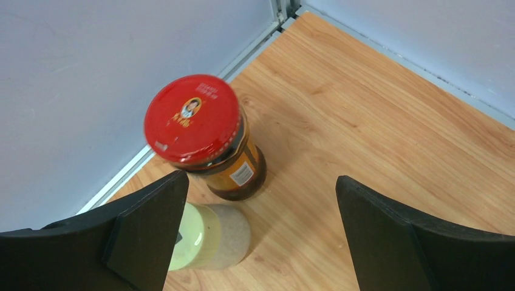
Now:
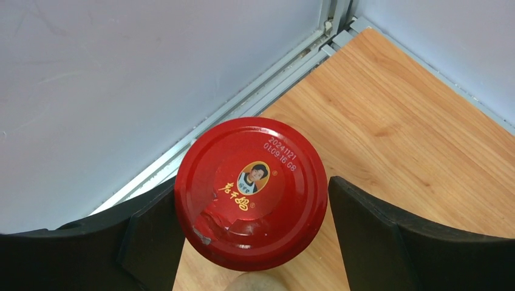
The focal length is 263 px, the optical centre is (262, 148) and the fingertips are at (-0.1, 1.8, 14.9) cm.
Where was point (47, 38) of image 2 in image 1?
[53, 41]
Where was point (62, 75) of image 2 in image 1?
[66, 66]
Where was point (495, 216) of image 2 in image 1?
[410, 143]
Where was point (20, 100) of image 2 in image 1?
[40, 86]
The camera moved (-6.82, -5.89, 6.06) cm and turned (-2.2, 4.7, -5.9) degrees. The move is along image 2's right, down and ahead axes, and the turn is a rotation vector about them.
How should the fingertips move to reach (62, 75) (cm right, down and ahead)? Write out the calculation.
Match in image 1: (66, 66)
Lens distortion: small
With the camera's turn undone = (66, 66) rotated by (2.2, -4.7, 5.9) degrees = (38, 26)
Shift in y = 26 - 75 = -49 px
Pixels from centre = 26 - 148 = -122 px
Depth = (focal length · move down - pixels from centre · move ahead) / shift = (263 · (-5.89) - (-122) · 6.06) / (-49) = (-1549.07 - (-739.32)) / (-49) = -809.75 / (-49) = 16.5 cm
Right of the camera ≈ -12.7 cm
Down from the camera ≈ -4.7 cm
Offset = (right, down, depth) - fingertips = (-12.7, -4.7, 16.5) - (-0.1, 1.8, 14.9) = (-12.6, -6.5, 1.6) cm
Would the fingertips close on that exact spot? no
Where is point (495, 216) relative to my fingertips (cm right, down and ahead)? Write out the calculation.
Match in image 1: (410, 143)
Lens distortion: small
With the camera's turn undone = (410, 143) rotated by (2.2, -4.7, 5.9) degrees = (383, 147)
Shift in x = 383 - 495 = -112 px
Pixels from centre = 383 - 262 = 121 px
Depth = (focal length · move right - pixels from centre · move ahead) / shift = (263 · (-6.82) - 121 · 6.06) / (-112) = (-1793.66 - 733.26) / (-112) = -2526.92 / (-112) = 22.6 cm
Right of the camera ≈ 20.4 cm
Down from the camera ≈ 6.0 cm
Offset = (right, down, depth) - fingertips = (20.4, 6.0, 22.6) - (-0.1, 1.8, 14.9) = (20.5, 4.2, 7.7) cm
Would the fingertips close on that exact spot? no
